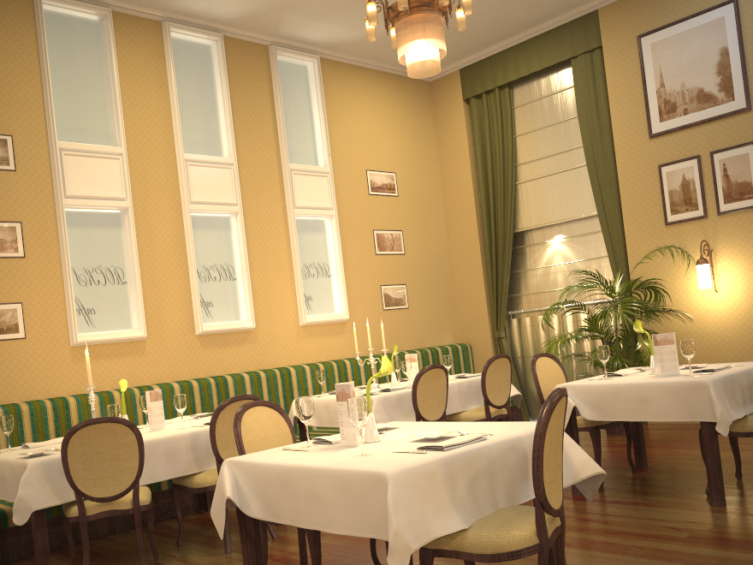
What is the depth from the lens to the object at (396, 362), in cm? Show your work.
Edge pixels: (396, 344), (395, 384)
Physical size across the view: about 37.0 cm
Size in the image = sqrt((396 - 395)^2 + (384 - 344)^2) = 40 px
Focal length: about 760 px
Depth = focal length * physical size / size in the image = 760 * 37.0 / 40 = 703.0 cm
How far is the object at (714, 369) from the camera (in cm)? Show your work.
Edge pixels: (692, 371), (730, 368)
Physical size across the view: about 25.0 cm
Size in the image = sqrt((730 - 692)^2 + (371 - 368)^2) = 38 px
Depth = focal length * physical size / size in the image = 760 * 25.0 / 38 = 500.0 cm
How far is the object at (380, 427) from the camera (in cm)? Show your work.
Edge pixels: (366, 425), (399, 427)
Physical size across the view: about 16.6 cm
Size in the image = sqrt((399 - 366)^2 + (427 - 425)^2) = 33 px
Depth = focal length * physical size / size in the image = 760 * 16.6 / 33 = 382.3 cm
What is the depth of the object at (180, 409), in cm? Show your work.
Edge pixels: (178, 393), (183, 428)
Physical size across the view: about 23.3 cm
Size in the image = sqrt((183 - 178)^2 + (428 - 393)^2) = 35 px
Depth = focal length * physical size / size in the image = 760 * 23.3 / 35 = 505.9 cm
